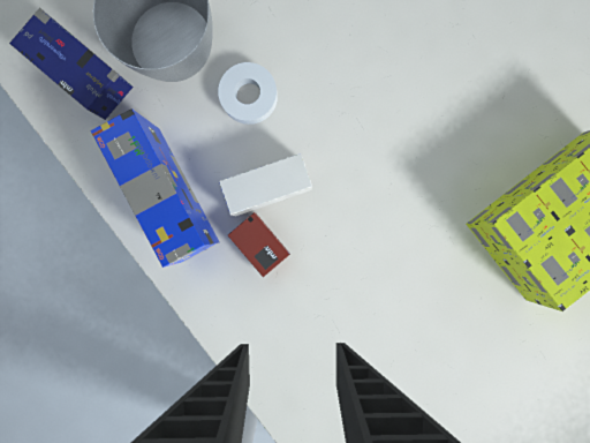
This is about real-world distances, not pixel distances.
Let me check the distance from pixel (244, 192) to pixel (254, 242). 6.3 centimeters
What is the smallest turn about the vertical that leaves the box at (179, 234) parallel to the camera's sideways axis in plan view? 62 degrees
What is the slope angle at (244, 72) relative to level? 1 degree
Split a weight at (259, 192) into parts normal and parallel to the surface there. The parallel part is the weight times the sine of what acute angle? 0 degrees
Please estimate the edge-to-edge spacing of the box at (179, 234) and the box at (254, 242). 1.6 centimeters
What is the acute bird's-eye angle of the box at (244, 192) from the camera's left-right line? 19 degrees
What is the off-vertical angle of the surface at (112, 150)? 90 degrees
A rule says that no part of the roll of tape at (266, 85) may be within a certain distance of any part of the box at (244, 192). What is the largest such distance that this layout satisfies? 6.1 centimeters
